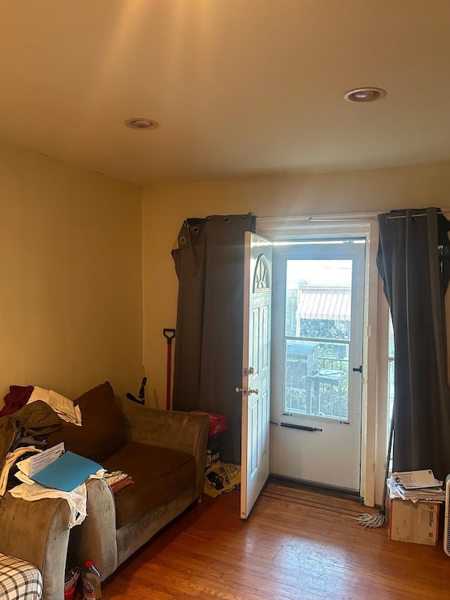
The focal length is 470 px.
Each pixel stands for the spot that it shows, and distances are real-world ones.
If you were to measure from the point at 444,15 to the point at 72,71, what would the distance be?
1.29 meters

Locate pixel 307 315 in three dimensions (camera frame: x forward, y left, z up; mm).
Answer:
(3739, -656, -120)

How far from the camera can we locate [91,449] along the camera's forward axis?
2.90 m

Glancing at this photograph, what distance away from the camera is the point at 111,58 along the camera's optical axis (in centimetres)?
168

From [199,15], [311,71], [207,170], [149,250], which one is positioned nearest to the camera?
[199,15]

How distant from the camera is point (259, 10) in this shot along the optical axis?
1369 millimetres

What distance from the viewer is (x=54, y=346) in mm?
3184

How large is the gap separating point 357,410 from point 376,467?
0.42 m

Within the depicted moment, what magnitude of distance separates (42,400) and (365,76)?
7.98 feet

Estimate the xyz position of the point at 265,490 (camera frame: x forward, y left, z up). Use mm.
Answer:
(3685, -316, -1505)

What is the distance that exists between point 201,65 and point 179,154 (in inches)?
50.0

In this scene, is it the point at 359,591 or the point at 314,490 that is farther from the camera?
the point at 314,490

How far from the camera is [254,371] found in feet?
10.5

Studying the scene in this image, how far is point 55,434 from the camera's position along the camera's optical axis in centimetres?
271

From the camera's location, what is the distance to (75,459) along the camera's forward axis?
2.43 meters

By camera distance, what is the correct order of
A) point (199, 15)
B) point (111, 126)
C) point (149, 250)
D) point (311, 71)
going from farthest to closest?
point (149, 250), point (111, 126), point (311, 71), point (199, 15)

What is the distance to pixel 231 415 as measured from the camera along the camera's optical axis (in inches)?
147

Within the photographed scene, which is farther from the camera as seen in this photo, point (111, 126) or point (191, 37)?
point (111, 126)

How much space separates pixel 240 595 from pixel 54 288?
7.18ft

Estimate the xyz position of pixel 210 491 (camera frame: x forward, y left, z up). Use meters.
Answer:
(3.58, 0.11, -1.47)

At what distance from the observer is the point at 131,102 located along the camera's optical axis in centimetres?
208

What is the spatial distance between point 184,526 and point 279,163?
2.54m

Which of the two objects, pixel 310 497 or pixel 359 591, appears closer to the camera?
pixel 359 591
